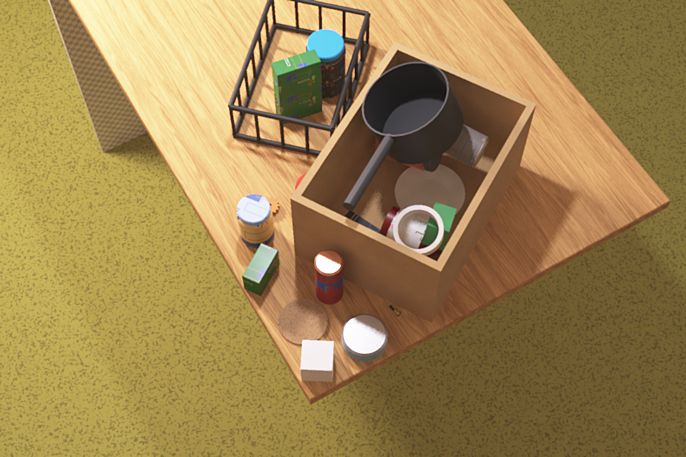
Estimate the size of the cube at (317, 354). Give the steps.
Physical size ≈ 7.5 cm
Endpoints: (316, 381), (318, 340)
Size in the image = √((318 − 316)² + (381 − 340)²) = 41 px
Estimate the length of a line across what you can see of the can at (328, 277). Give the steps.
Physical size ≈ 5.1 cm
Endpoints: (315, 277), (343, 277)
Size in the image = 343 − 315 = 28 px
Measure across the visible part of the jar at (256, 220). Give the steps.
Physical size ≈ 6.5 cm
Endpoints: (238, 223), (272, 218)
Size in the image = √((272 − 238)² + (223 − 218)²) = 34 px
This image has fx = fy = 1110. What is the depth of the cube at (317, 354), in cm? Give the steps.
Distance = focal length × physical size / size in the image = 1110 × 7.5 / 41 = 203.0 cm
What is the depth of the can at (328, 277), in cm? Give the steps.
Distance = focal length × physical size / size in the image = 1110 × 5.1 / 28 = 202.2 cm
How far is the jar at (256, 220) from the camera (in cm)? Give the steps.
Distance = focal length × physical size / size in the image = 1110 × 6.5 / 34 = 212.2 cm
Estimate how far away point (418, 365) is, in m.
3.08
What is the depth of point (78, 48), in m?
2.98
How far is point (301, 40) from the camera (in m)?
2.43
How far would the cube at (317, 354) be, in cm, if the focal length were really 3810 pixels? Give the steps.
Distance = focal length × physical size / size in the image = 3810 × 7.5 / 41 = 697.0 cm
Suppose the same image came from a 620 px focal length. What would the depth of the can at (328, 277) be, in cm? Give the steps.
Distance = focal length × physical size / size in the image = 620 × 5.1 / 28 = 112.9 cm
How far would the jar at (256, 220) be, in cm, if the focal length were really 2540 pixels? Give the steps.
Distance = focal length × physical size / size in the image = 2540 × 6.5 / 34 = 485.6 cm
